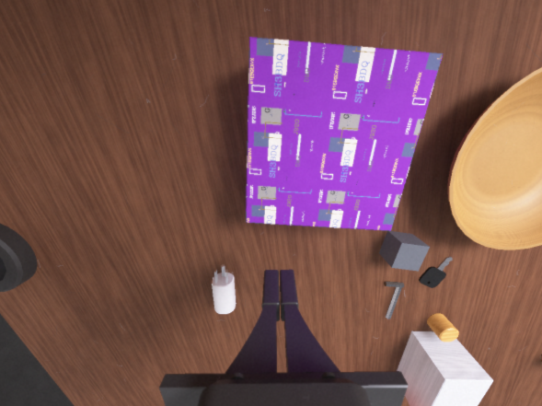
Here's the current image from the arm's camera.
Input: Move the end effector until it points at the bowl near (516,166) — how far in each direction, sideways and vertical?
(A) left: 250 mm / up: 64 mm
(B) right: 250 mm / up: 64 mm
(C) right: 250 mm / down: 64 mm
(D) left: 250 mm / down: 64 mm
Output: B
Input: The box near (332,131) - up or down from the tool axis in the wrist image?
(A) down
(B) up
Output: B
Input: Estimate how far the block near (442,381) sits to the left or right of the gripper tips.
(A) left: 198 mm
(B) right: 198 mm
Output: B
